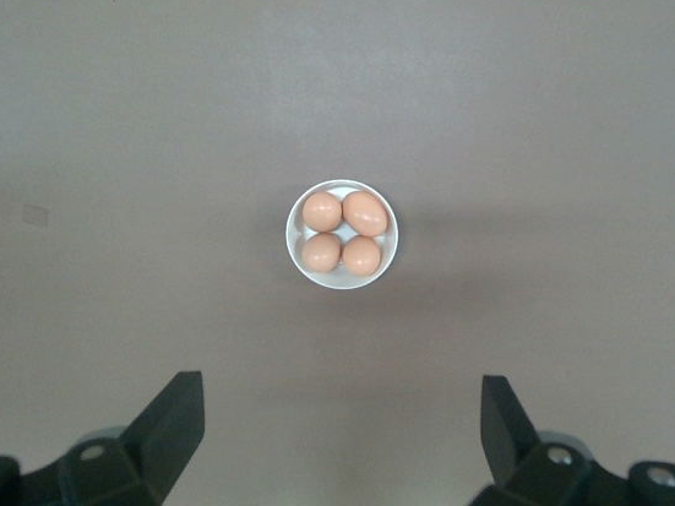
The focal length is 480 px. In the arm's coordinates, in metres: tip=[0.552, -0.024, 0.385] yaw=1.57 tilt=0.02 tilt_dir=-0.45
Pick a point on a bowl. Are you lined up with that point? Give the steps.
Bowl: pixel (299, 233)
Going straight down, the gripper lands at: (367, 226)
Gap right in the picture ≈ -0.075 m
Gap up in the picture ≈ -0.009 m
Picture right, in the arm's axes = (cos(yaw), sin(yaw)) = (cos(1.57), sin(1.57)) = (0.001, 1.000)
Picture up, in the arm's axes = (-sin(yaw), cos(yaw)) = (-1.000, 0.001)
Move = gap right × picture right + gap up × picture up = -0.075 × (0.001, 1.000) + (-0.009) × (-1.000, 0.001) = (0.009, -0.075) m
Target = tip + move = (0.552, -0.024) + (0.009, -0.075) = (0.561, -0.099) m
Length of the move = √(0.009² + (-0.075)²) = 0.076 m
Lined up (within 0.02 m)? 0.076 ≥ 0.02, so no
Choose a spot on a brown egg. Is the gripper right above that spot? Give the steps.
Brown egg: pixel (363, 251)
Going straight down, the gripper lands at: (367, 226)
Gap right in the picture ≈ -0.005 m
Gap up in the picture ≈ -0.027 m
Picture right, in the arm's axes = (cos(yaw), sin(yaw)) = (cos(1.57), sin(1.57)) = (0.001, 1.000)
Picture up, in the arm's axes = (-sin(yaw), cos(yaw)) = (-1.000, 0.001)
Move = gap right × picture right + gap up × picture up = -0.005 × (0.001, 1.000) + (-0.027) × (-1.000, 0.001) = (0.027, -0.005) m
Target = tip + move = (0.552, -0.024) + (0.027, -0.005) = (0.579, -0.029) m
Length of the move = √(0.027² + (-0.005)²) = 0.027 m
Lined up (within 0.02 m)? 0.027 ≥ 0.02, so no
